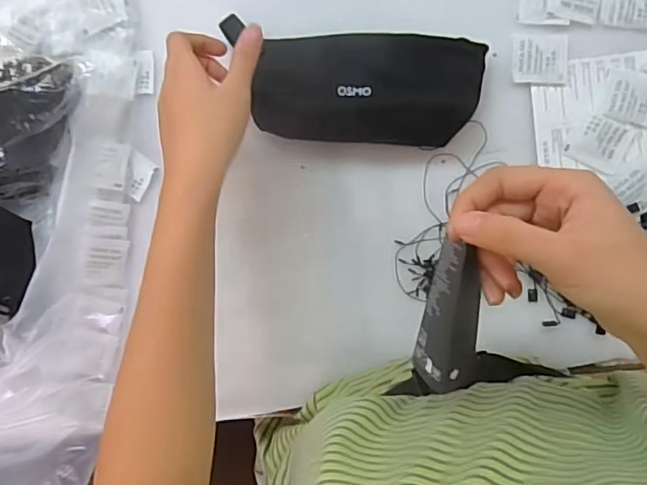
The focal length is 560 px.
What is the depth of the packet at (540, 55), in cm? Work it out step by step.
Opposite edges: (511, 58), (568, 58)
Physical span ≈ 4.5 cm
Apparent span = 568 − 511 = 57 px
Distance = focal length × physical span ÷ apparent span = 560 × 4.5 ÷ 57 = 44.2 cm
